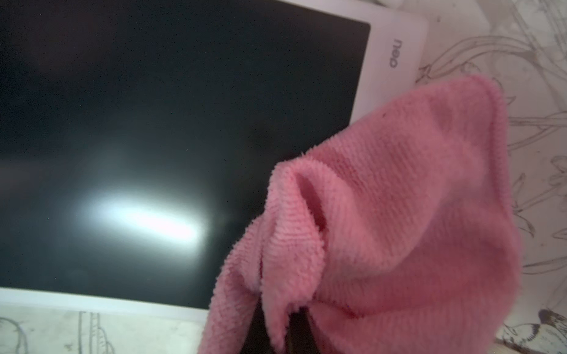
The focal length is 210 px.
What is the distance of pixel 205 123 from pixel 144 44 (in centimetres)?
3.8

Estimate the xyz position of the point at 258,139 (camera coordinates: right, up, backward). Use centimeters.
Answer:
(-1.2, 1.6, -9.6)

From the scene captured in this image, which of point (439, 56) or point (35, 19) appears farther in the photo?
point (439, 56)

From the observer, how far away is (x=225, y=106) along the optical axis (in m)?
0.092

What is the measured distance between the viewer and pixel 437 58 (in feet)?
0.338

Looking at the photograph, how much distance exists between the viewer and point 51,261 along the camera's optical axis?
0.092m

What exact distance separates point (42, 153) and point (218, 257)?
0.284 ft

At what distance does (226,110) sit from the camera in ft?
0.303

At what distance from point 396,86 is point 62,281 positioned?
7.14 inches

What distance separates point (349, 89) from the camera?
9.9cm

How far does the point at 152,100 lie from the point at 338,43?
8.7 centimetres

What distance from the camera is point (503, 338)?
5.26 inches

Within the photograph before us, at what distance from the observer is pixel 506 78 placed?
11.0 cm

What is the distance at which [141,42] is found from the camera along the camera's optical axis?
0.276ft

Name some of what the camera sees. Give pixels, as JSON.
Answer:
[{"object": "cloth", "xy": [403, 214]}]

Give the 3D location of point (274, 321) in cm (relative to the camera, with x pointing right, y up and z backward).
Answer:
(-0.3, -4.5, -6.9)
